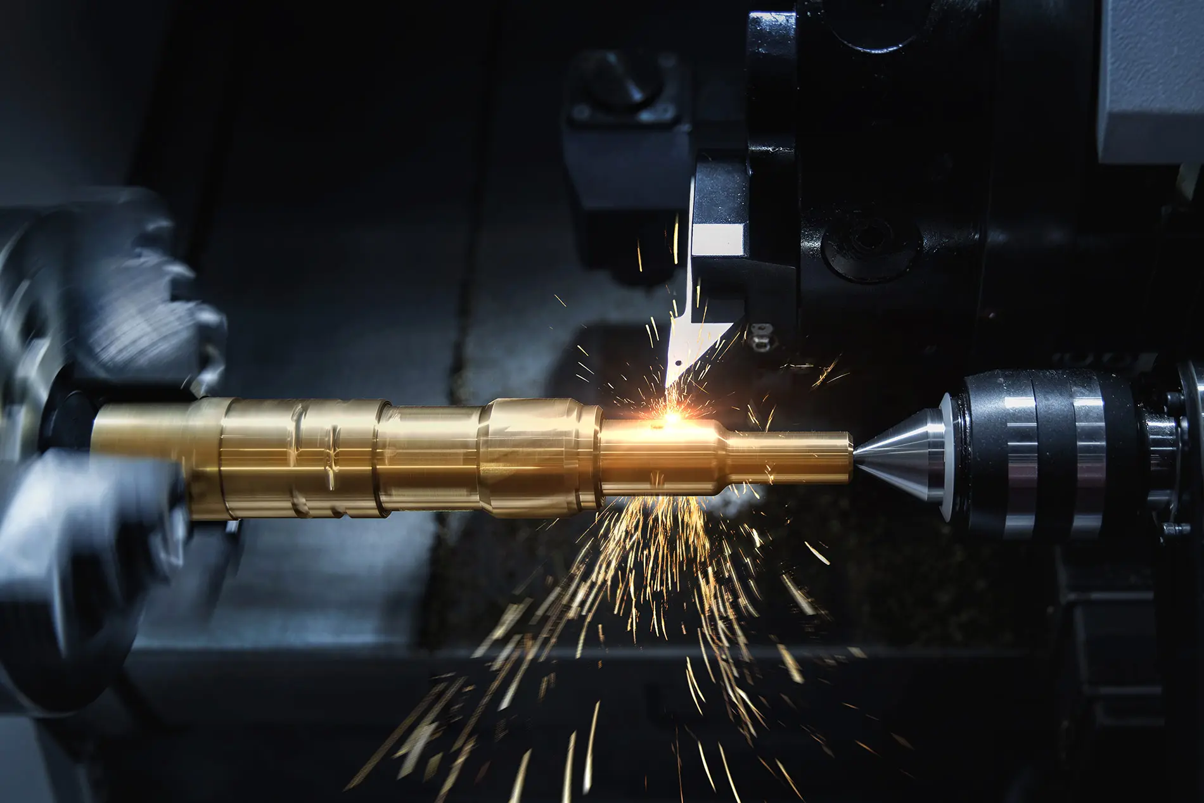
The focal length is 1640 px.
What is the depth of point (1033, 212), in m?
0.59
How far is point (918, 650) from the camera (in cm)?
68.6
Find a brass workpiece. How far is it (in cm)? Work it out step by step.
Position in the image: (447, 459)
Endpoints: (92, 447), (850, 465)
Size in the image = √((850 − 92)² + (465 − 447)²) = 758 px
Physical size ≈ 27.0 cm
Depth = focal length × physical size / size in the image = 1640 × 27.0 / 758 = 58.4 cm
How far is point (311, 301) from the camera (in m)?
0.82
